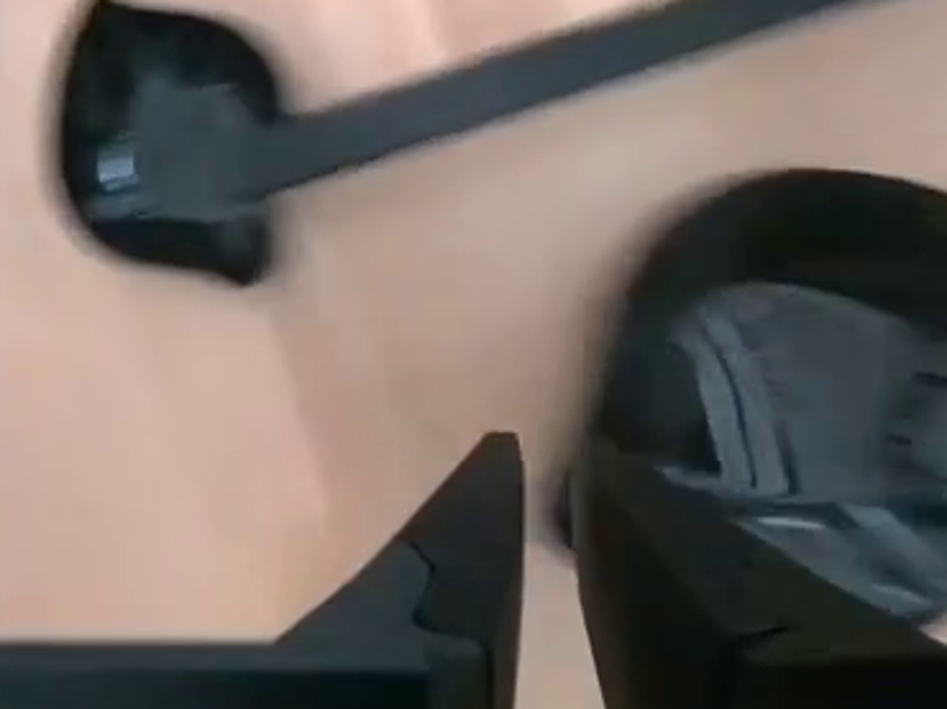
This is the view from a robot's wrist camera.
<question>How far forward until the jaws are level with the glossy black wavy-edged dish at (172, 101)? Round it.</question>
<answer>20 cm</answer>
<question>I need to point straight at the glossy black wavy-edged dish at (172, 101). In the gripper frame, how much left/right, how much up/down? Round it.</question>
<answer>left 11 cm, up 4 cm</answer>
